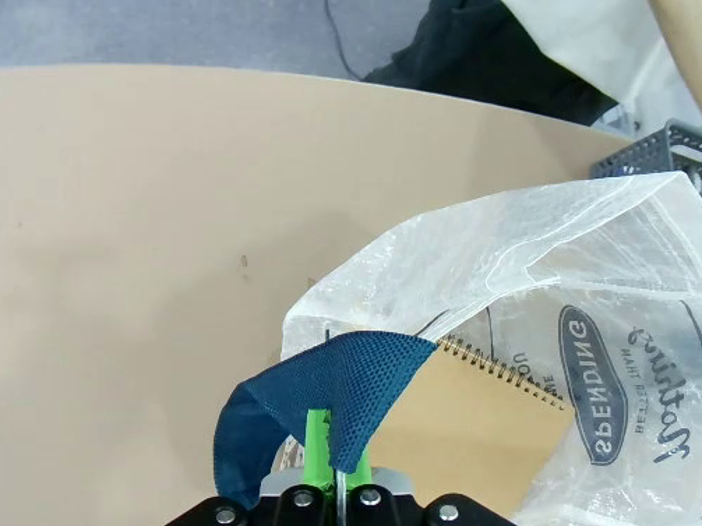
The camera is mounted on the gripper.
Is the spot at pixel (321, 456) more in the foreground than the spot at pixel (405, 151)?
=> yes
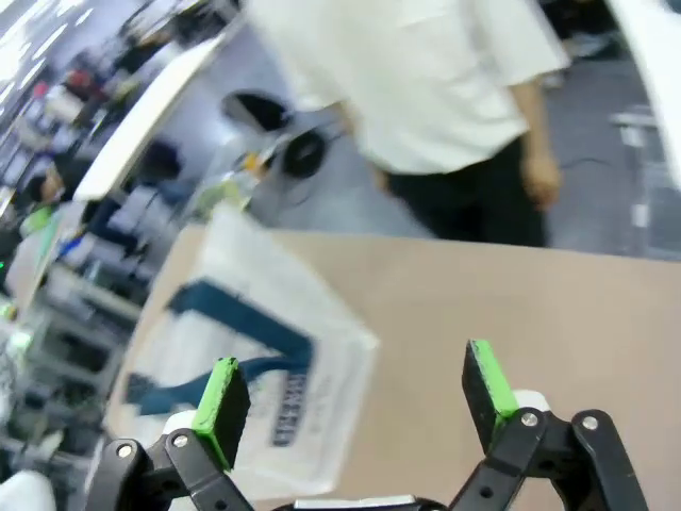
Is the spot at pixel (519, 138) more in the foreground than the spot at pixel (302, 319)?
=> no
